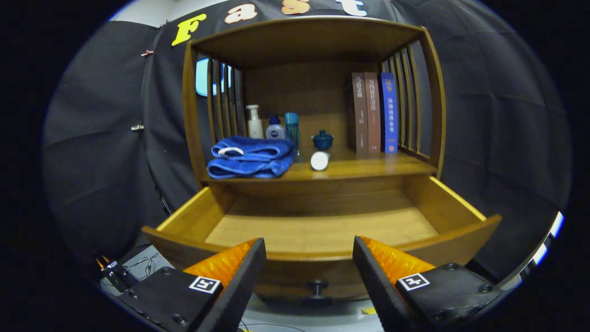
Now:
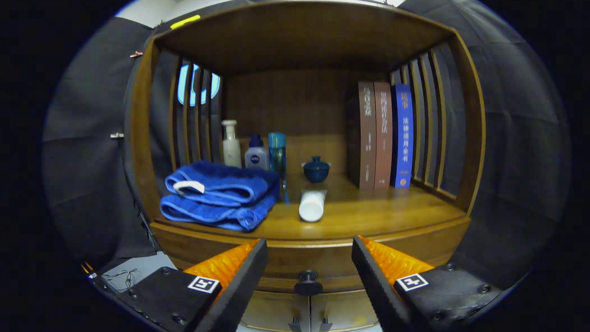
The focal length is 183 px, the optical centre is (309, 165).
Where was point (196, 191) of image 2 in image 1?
[237, 153]
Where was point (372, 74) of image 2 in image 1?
[366, 64]
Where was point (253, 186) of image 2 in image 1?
[279, 147]
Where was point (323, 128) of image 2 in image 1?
[327, 109]
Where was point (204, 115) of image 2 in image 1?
[231, 102]
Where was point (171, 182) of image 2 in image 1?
[216, 150]
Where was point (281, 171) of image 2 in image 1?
[295, 142]
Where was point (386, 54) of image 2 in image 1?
[374, 48]
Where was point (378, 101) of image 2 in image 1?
[367, 86]
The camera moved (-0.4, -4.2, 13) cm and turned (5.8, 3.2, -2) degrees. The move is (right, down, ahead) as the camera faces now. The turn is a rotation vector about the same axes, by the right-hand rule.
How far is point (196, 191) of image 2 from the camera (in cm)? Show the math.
Match in image 1: (237, 153)
Lens distortion: too large to triangulate
Depth by eye: about 24.2 cm
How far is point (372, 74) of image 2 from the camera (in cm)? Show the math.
Match in image 1: (366, 64)
Lens distortion: too large to triangulate
Depth by eye: about 49.4 cm
